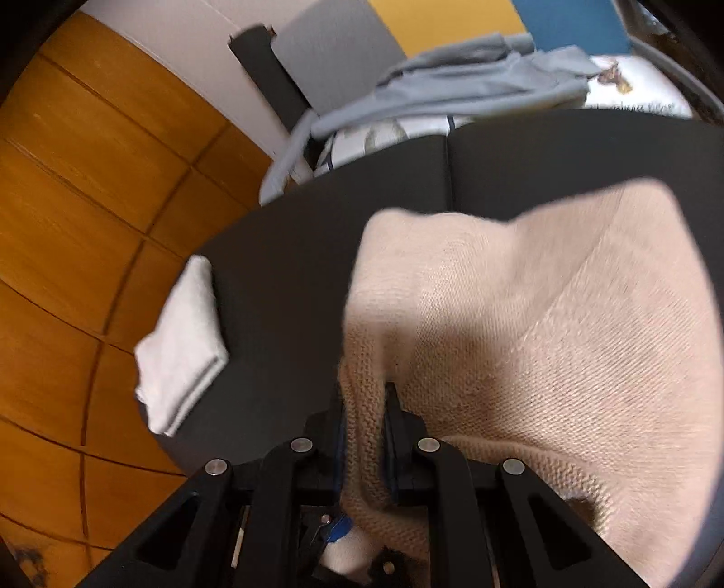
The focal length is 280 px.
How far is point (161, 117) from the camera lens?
709 millimetres

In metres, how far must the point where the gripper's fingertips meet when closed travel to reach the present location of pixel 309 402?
0.136

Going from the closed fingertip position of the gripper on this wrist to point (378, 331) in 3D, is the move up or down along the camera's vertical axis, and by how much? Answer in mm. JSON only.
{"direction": "up", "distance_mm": 30}

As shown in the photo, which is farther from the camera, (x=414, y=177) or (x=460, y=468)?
(x=414, y=177)

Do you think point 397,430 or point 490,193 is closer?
point 397,430

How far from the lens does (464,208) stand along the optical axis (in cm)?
24.0

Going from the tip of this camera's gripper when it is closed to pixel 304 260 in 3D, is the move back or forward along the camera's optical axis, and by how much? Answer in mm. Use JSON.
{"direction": "forward", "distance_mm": 216}

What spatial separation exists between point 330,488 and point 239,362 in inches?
12.26

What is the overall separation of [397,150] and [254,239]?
0.291m

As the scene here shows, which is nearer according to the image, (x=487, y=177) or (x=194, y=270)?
(x=487, y=177)

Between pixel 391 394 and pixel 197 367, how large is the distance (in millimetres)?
341

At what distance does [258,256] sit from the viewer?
427 millimetres

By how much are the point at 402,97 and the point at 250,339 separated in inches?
24.99

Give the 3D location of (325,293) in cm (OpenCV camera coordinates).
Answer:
(-3.9, -2.6, 29.6)

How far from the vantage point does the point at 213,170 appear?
3.196ft

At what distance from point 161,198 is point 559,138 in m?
1.155

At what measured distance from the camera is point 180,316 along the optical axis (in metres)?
0.382

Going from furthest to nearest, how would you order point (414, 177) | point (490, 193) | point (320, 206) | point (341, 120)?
point (341, 120)
point (320, 206)
point (414, 177)
point (490, 193)

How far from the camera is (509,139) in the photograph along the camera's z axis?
23.9 cm

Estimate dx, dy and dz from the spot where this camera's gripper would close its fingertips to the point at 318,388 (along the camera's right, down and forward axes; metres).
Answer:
(-0.041, 0.029, 0.121)

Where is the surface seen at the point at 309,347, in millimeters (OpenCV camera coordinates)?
(-52, 30, 277)

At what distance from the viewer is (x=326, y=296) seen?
29.4cm

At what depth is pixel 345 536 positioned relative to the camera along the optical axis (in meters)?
0.152

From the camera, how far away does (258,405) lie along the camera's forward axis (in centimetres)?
28.7

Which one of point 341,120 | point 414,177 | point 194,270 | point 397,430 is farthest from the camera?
point 341,120

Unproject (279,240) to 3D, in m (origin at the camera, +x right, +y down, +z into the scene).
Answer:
(-0.126, -0.118, 0.407)

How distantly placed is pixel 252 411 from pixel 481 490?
0.281 m
